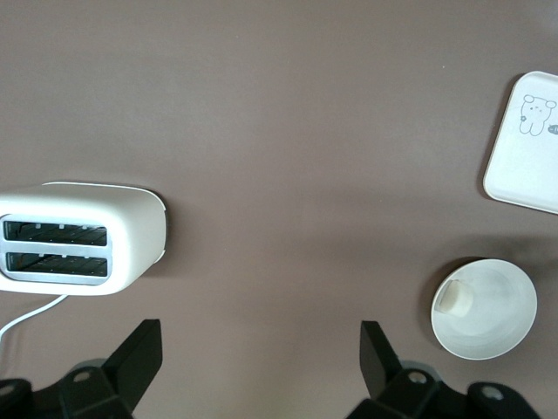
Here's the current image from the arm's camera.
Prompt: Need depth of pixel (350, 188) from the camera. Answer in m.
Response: 0.594 m

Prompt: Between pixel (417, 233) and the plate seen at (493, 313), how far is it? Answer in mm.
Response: 227 mm

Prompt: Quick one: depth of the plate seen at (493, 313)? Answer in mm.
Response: 645 mm

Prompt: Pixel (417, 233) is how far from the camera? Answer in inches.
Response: 24.2 in

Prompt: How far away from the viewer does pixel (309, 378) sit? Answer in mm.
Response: 653 mm

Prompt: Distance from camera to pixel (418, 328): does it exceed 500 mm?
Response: yes

